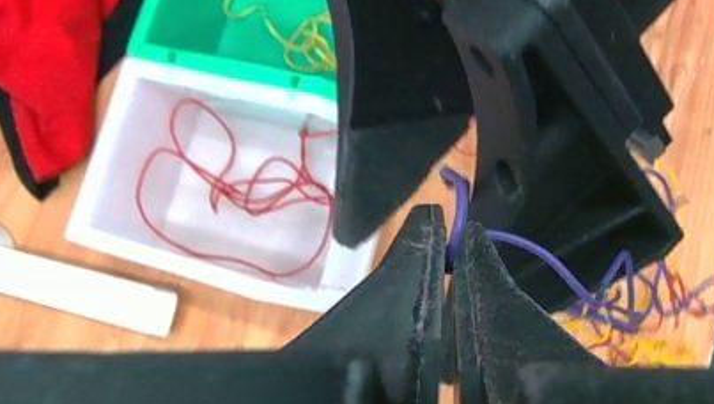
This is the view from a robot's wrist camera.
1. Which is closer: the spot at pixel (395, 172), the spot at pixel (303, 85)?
the spot at pixel (395, 172)
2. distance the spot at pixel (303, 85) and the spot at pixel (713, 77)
0.25 m
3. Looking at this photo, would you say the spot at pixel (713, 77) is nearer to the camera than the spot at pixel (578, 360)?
no
